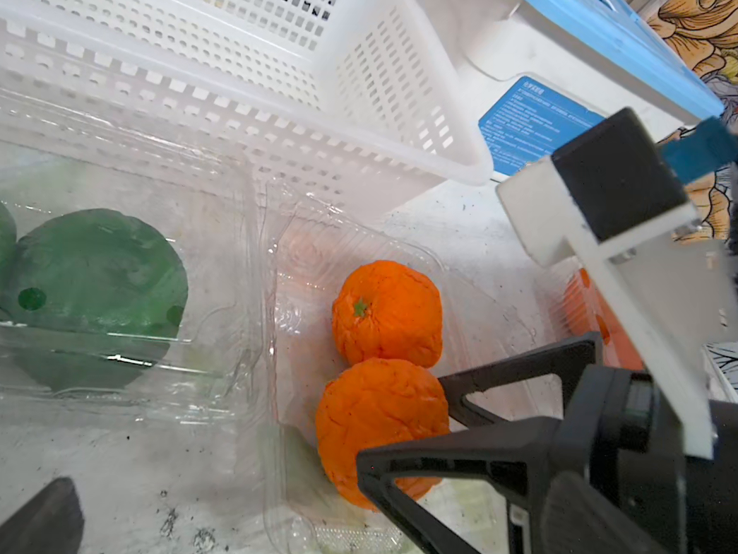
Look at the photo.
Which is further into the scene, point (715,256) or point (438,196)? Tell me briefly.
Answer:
The more distant is point (438,196).
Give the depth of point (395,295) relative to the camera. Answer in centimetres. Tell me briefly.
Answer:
Roughly 27.5 centimetres.
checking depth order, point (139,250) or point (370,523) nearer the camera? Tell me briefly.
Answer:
That would be point (139,250).
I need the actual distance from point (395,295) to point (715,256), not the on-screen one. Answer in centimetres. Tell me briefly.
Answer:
Around 15.5 centimetres.
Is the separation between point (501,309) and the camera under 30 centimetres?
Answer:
nope
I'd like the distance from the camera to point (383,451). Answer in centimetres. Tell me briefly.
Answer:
Somewhere near 18.7 centimetres.
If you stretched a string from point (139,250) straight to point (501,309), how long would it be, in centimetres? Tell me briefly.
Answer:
Somewhere around 30.4 centimetres.
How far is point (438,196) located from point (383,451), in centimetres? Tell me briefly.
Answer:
30.3 centimetres
